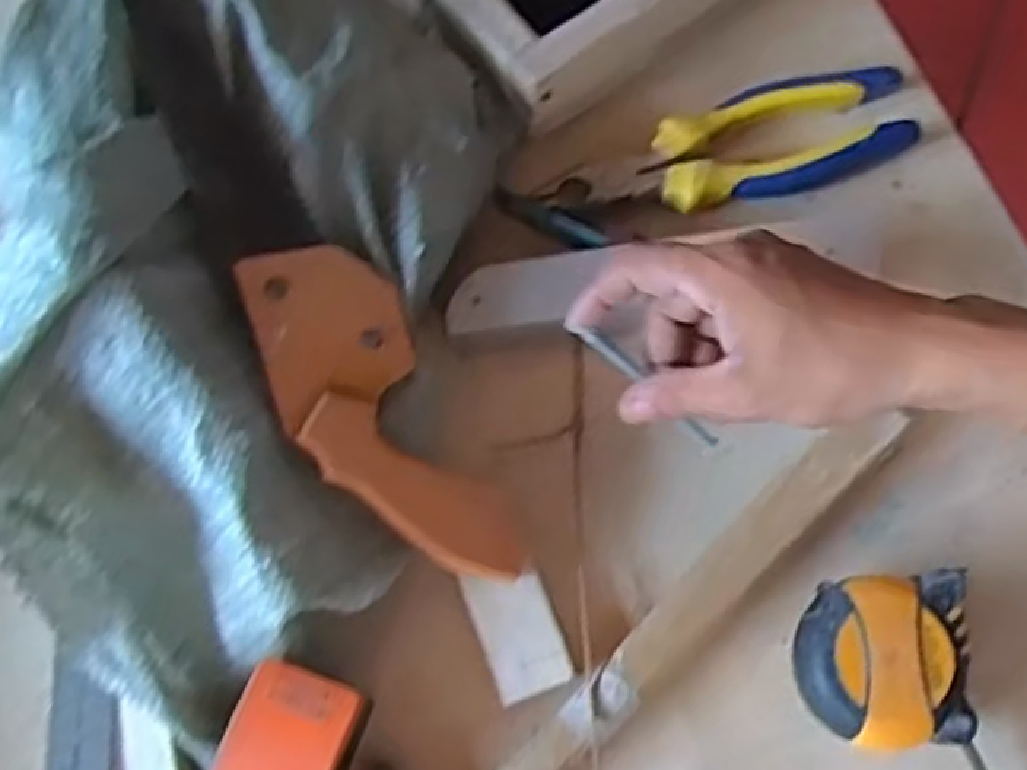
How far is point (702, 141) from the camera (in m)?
0.539
